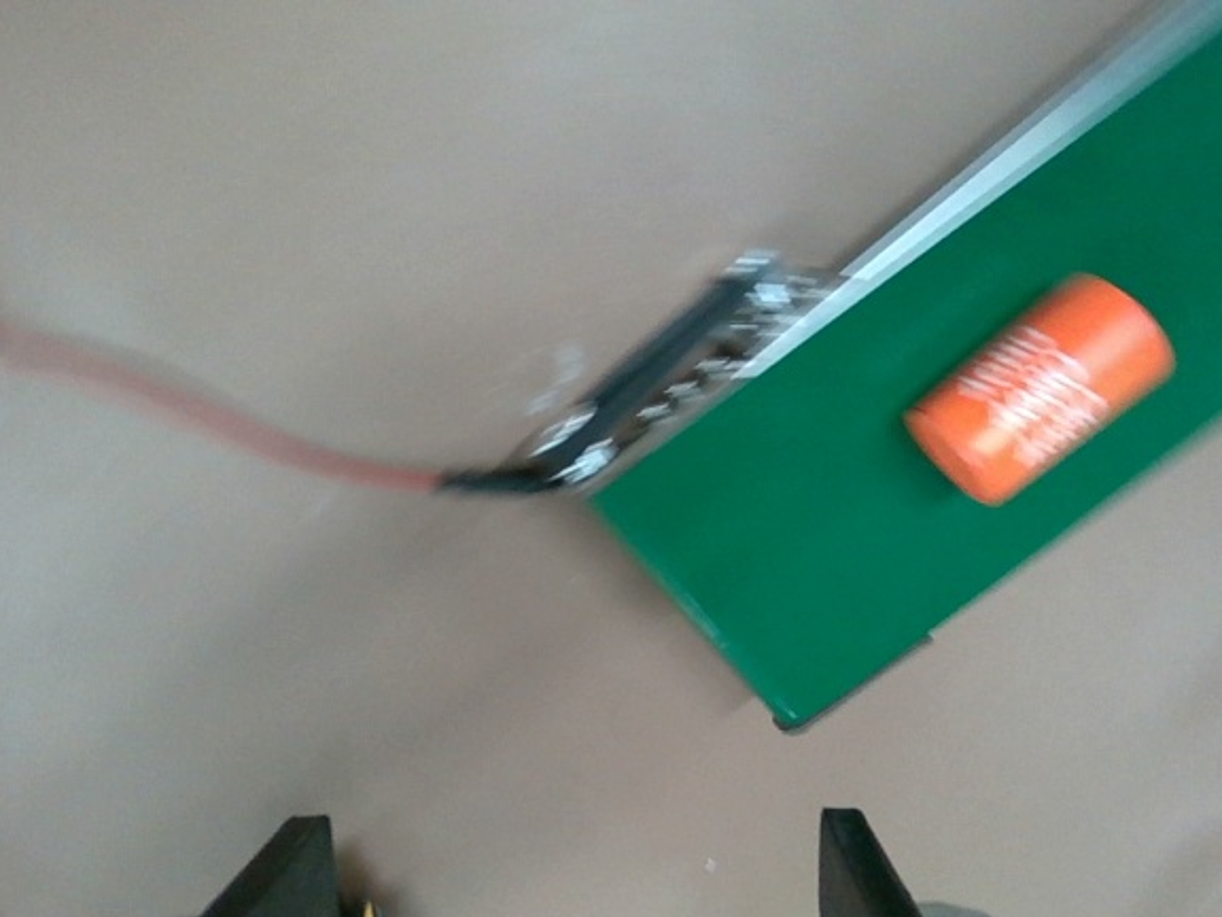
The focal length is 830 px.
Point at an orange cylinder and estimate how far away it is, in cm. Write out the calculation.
Location: (1087, 351)
Endpoints: (938, 465), (1144, 308)
Size in the image = √((1144 - 938)² + (465 - 308)²) = 259 px
True size ≈ 9.8 cm
Distance = focal length · true size / size in the image = 830 · 9.8 / 259 = 31.4 cm
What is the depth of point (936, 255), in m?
0.31
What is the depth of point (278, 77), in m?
0.32
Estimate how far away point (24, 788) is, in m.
0.41
